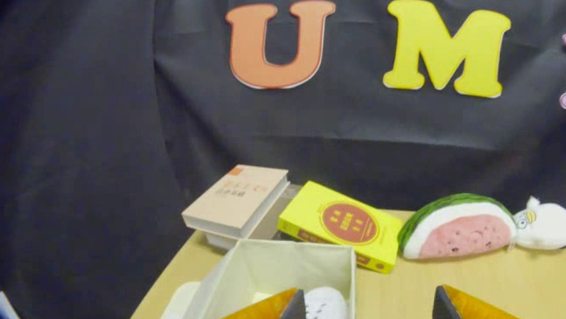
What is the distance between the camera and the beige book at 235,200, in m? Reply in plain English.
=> Its depth is about 0.62 m.
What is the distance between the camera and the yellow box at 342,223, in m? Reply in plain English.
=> Its depth is about 0.56 m.
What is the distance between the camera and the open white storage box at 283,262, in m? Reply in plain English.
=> Its depth is about 0.43 m.
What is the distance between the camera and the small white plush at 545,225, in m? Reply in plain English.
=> Its depth is about 0.42 m.
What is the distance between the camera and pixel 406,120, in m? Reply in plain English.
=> Its depth is about 0.70 m.
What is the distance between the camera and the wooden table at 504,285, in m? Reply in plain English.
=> Its depth is about 0.38 m.
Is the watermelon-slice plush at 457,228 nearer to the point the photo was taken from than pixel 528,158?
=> yes
